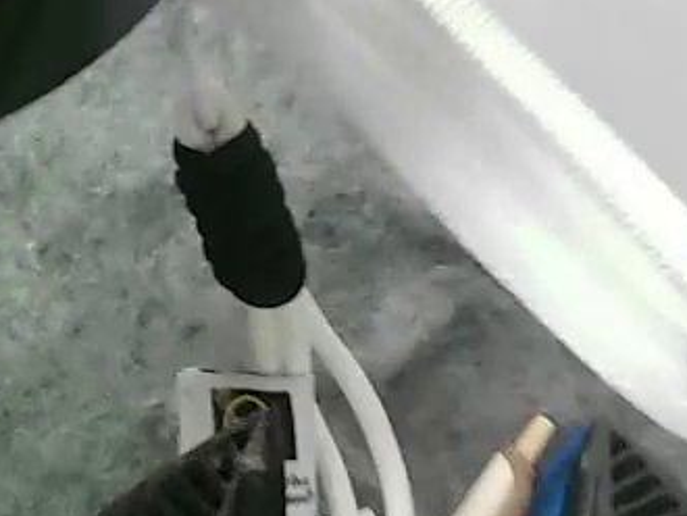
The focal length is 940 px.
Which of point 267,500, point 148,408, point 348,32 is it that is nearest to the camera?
point 267,500

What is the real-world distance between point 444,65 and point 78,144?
14.1 cm

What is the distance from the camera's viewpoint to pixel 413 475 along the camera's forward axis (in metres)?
0.223

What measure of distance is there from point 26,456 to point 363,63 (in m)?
0.133

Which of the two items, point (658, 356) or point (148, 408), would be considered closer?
point (658, 356)

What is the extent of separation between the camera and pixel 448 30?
127 mm

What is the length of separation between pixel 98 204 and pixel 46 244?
16 millimetres

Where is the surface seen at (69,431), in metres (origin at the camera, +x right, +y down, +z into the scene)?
(-0.065, 0.041, 0.223)

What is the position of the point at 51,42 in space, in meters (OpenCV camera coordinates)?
(-0.029, -0.021, 0.094)

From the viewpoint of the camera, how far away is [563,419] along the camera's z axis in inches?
9.04

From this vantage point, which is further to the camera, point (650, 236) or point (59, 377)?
point (59, 377)

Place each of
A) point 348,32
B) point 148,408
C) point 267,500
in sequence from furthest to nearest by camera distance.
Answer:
point 148,408 > point 348,32 > point 267,500

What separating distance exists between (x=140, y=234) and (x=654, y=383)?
14.5 centimetres

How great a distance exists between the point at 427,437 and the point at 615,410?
48mm

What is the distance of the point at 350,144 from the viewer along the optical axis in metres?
0.253

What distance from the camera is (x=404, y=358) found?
23.3 centimetres

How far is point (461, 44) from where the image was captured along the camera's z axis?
0.127 metres

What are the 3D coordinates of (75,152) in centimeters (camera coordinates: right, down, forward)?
(-6.9, -2.7, 24.7)

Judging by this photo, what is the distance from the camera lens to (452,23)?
0.127m

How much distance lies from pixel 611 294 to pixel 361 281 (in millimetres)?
109

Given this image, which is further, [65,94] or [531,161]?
[65,94]

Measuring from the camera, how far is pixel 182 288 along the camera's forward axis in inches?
9.32

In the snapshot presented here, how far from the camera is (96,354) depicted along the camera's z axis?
23.0 cm
